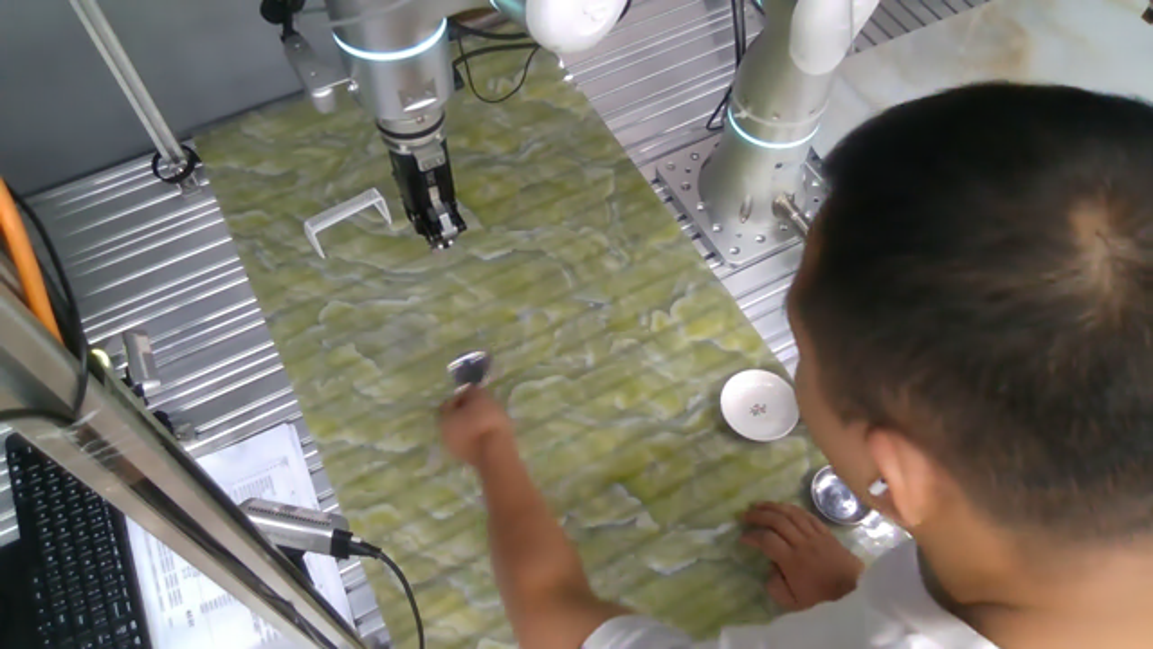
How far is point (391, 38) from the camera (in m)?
0.703
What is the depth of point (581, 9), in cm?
66.1
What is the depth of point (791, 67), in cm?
99.6
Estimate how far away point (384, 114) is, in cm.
77.3
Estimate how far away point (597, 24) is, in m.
0.684
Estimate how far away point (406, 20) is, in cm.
69.5
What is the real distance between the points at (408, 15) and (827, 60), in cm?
53.7
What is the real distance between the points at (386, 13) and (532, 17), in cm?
12.4
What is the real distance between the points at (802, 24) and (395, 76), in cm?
46.7
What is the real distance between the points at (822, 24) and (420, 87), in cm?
46.4
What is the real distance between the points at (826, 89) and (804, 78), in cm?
5.5
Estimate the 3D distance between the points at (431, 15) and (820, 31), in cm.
46.1
